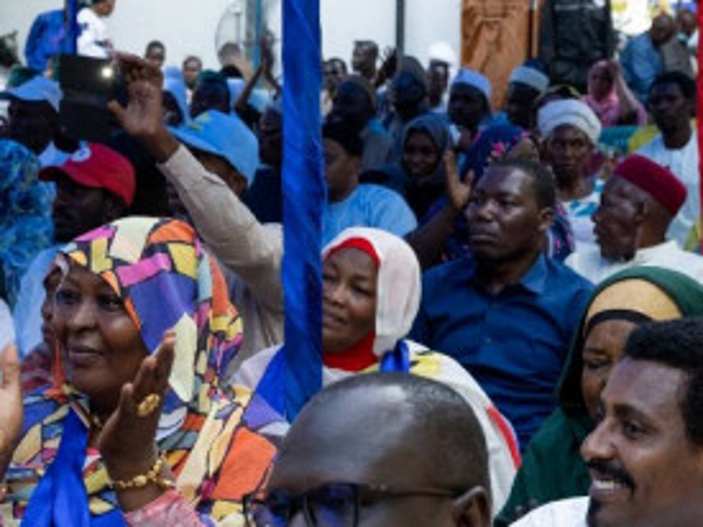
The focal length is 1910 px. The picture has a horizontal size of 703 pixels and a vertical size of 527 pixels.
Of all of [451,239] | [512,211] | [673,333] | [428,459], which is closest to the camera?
[428,459]

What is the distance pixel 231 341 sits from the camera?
12.7ft

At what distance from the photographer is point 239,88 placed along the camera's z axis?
13633 mm

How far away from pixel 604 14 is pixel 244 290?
41.3ft

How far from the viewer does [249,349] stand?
6.01 metres

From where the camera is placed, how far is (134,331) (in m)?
3.65

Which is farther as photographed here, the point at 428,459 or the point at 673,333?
the point at 673,333

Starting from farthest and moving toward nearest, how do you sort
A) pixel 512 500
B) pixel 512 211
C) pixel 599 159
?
pixel 599 159 → pixel 512 211 → pixel 512 500

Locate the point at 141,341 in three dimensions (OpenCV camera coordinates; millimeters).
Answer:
(-403, 150, 3669)

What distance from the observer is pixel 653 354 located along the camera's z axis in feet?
10.2

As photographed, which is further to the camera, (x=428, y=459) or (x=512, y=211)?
(x=512, y=211)

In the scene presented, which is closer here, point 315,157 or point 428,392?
point 428,392

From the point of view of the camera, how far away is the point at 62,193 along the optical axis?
602 centimetres

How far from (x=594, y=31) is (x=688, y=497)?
15.2 meters

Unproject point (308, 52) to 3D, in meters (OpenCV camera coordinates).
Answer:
(-0.10, -0.49, 4.41)

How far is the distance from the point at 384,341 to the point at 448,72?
14.4 m

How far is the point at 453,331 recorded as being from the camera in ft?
19.6

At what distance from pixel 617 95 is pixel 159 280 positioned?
1132cm

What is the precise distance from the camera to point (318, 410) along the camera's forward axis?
2.19m

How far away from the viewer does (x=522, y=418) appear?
18.9 ft

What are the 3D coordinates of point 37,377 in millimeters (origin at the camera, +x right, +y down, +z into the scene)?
(-731, 265, 4413)

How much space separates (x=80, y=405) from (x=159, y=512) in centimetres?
46

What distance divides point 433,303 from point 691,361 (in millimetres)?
3003
